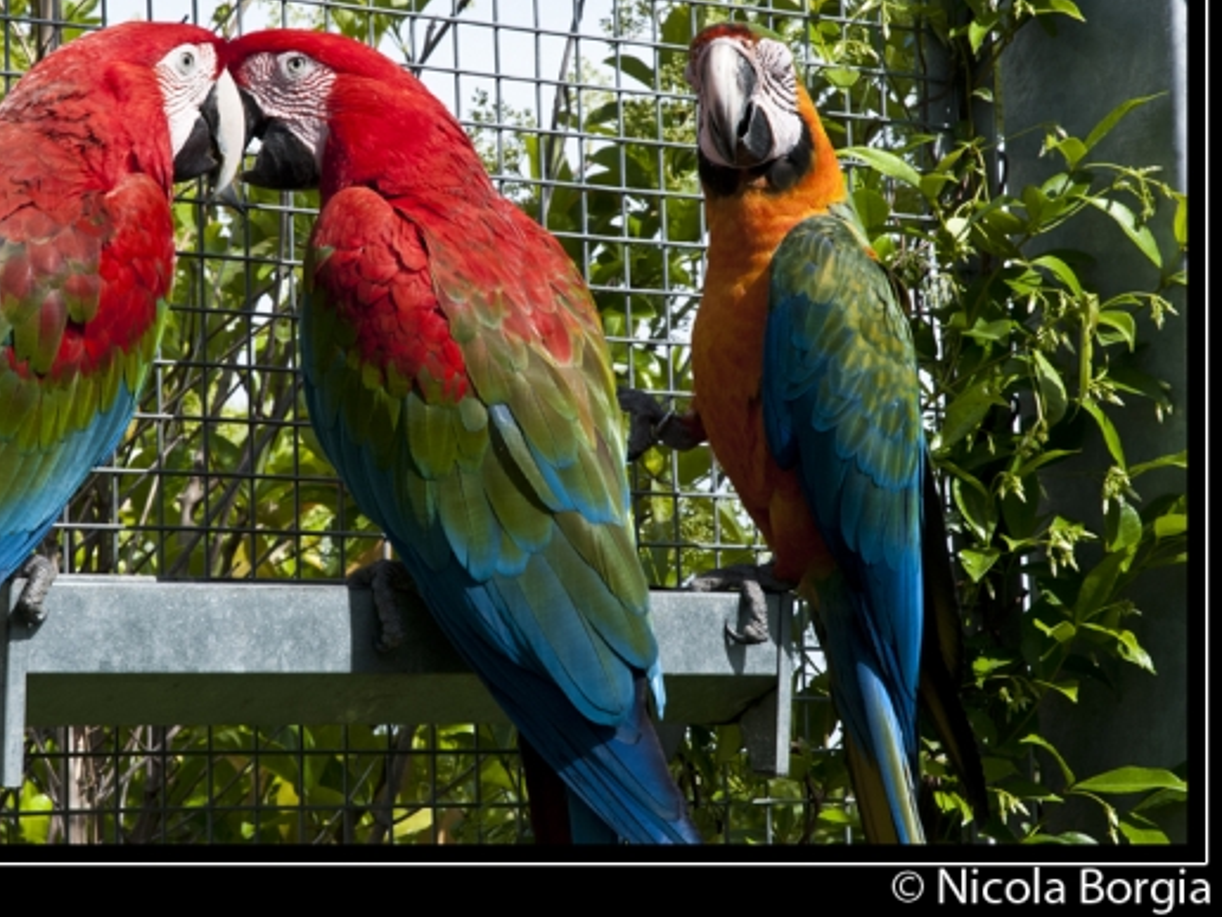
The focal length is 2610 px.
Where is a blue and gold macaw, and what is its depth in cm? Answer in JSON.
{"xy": [822, 422], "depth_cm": 178.2}
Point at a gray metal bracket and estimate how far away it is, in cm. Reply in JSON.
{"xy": [285, 667], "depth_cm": 156.3}
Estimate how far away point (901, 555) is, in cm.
178.0
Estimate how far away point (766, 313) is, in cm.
183.4
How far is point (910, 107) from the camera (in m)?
2.108
